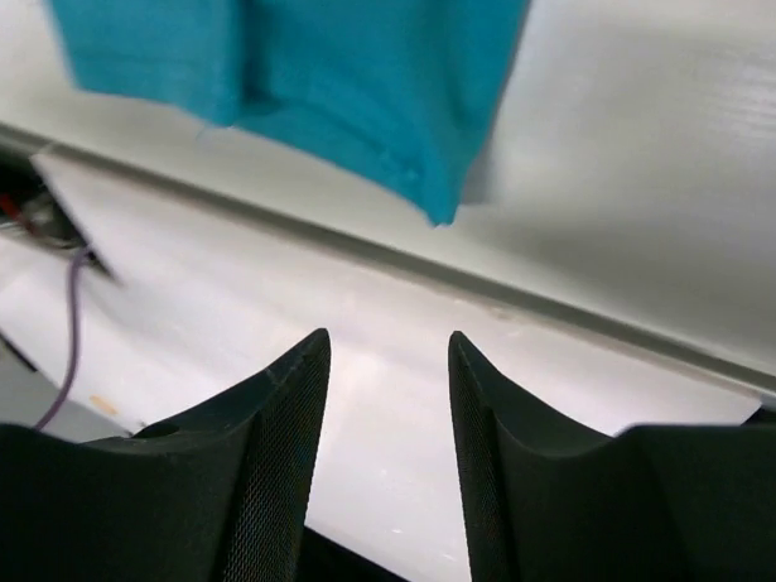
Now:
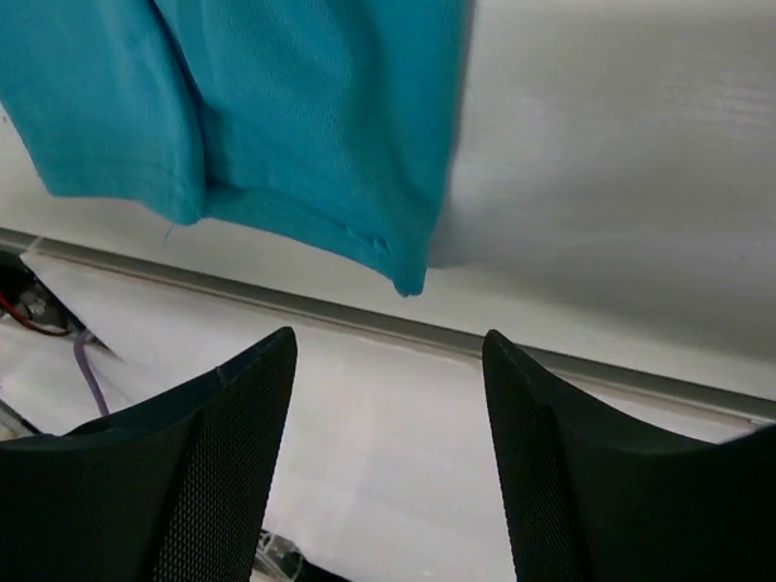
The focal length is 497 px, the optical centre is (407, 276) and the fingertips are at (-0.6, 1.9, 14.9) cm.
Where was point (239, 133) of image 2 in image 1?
[286, 37]
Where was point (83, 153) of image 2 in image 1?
[118, 46]
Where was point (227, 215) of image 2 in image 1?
[259, 127]
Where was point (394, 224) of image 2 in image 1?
[434, 149]
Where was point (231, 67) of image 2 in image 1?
out of view
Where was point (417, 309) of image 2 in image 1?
[437, 245]
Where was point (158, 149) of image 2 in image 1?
[198, 46]
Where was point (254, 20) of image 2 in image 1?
out of view
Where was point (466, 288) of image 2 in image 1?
[485, 229]
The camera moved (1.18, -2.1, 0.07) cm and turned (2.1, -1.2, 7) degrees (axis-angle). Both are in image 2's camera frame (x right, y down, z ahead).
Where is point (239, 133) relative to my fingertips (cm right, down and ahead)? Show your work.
Match in image 1: (286, 37)
Lens distortion: small
With the camera's turn undone = (286, 37) rotated by (-2.1, 1.2, -7) degrees = (272, 76)
Parallax in y = 76 − 133 = -57 px
Pixels from centre = 76 − 276 = -200 px
Depth = (focal length × move down − pixels from centre × move ahead) ÷ parallax = (497 × (-2.1) − (-200) × 0.07) ÷ (-57) = (-1043.7 − (-14)) ÷ (-57) = -1029.7 ÷ (-57) = 18.1 cm
Right of the camera = (x − centre x) × depth ÷ focal length = (239 − 407) × 18.1 ÷ 497 = -6.1 cm
Down from the camera = (y − centre y) × depth ÷ focal length = (133 − 276) × 18.1 ÷ 497 = -5.2 cm
From the fingertips = (right, down, depth) − fingertips = (-6.1, -5.2, 18.1) − (-0.6, 1.9, 14.9) = (-5.5, -7.1, 3.2) cm
Between the fingers? no
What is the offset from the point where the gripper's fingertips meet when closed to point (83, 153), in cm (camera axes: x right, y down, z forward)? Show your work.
Match in image 1: (118, 46)
Lens distortion: small
With the camera's turn undone = (118, 46) rotated by (-2.1, 1.2, -7) degrees = (112, 105)
Parallax in y = 105 − 153 = -48 px
Pixels from centre = 105 − 276 = -171 px
Depth = (focal length × move down − pixels from centre × move ahead) ÷ parallax = (497 × (-2.1) − (-171) × 0.07) ÷ (-48) = (-1043.7 − (-11.97)) ÷ (-48) = -1031.73 ÷ (-48) = 21.5 cm
Right of the camera ≈ -14.2 cm
Down from the camera ≈ -5.4 cm
From the fingertips = (right, down, depth) − fingertips = (-14.2, -5.4, 21.5) − (-0.6, 1.9, 14.9) = (-13.6, -7.3, 6.6) cm
Between the fingers? no
